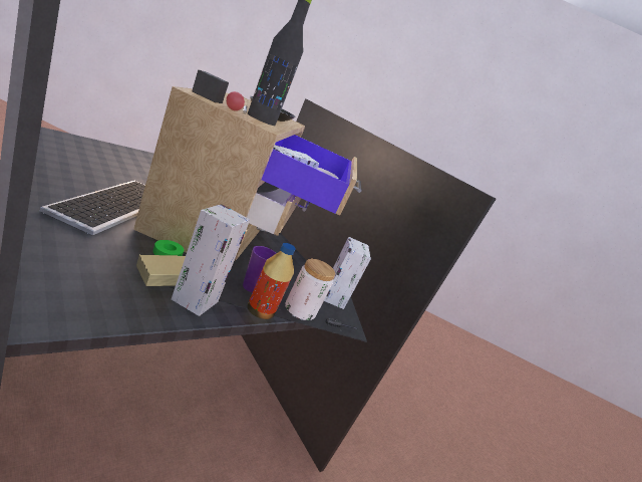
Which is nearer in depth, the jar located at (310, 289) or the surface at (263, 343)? The jar located at (310, 289)
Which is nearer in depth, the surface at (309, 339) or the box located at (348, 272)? The box located at (348, 272)
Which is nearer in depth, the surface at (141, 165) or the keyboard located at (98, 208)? The keyboard located at (98, 208)
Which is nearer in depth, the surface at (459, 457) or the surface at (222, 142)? The surface at (222, 142)
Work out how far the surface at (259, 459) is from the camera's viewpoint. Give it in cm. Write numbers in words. One hundred forty-four centimetres
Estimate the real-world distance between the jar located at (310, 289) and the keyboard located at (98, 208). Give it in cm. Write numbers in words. Fifty-seven centimetres
